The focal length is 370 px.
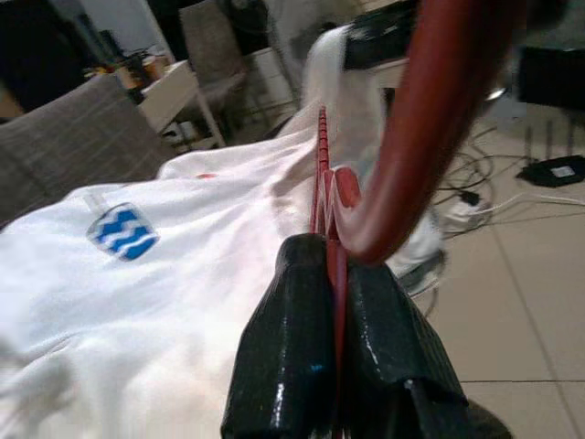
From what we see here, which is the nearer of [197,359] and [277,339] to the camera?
[277,339]

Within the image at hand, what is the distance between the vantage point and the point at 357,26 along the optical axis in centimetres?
24.5

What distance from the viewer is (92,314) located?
0.22 metres

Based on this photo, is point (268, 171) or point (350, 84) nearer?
point (350, 84)

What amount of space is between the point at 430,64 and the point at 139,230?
0.901 feet

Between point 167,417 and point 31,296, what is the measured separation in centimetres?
12.0

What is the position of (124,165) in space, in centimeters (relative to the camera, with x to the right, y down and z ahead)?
(-25.8, -8.1, 56.4)

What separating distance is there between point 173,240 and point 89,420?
129 millimetres

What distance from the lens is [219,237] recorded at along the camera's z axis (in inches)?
10.72

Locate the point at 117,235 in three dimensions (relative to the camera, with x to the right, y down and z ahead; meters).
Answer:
(-0.134, 0.013, 0.280)

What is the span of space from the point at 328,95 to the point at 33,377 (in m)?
0.24

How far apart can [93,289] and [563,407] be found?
3.146 feet

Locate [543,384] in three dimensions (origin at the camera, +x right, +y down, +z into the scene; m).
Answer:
(0.554, 0.370, 0.832)

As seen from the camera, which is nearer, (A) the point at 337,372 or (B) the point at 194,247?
(A) the point at 337,372

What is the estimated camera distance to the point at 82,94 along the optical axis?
553 millimetres

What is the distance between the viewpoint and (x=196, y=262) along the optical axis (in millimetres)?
258

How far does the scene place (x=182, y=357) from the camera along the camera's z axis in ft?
0.65

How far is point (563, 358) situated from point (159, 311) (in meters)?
0.98

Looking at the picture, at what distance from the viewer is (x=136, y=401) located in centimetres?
17.4

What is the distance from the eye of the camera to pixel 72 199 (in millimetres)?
300

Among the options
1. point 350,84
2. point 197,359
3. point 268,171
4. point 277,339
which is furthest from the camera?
point 268,171

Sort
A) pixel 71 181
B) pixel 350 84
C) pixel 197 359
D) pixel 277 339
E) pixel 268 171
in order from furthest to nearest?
pixel 71 181 → pixel 268 171 → pixel 350 84 → pixel 197 359 → pixel 277 339

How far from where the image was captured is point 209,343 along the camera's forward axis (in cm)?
20.6
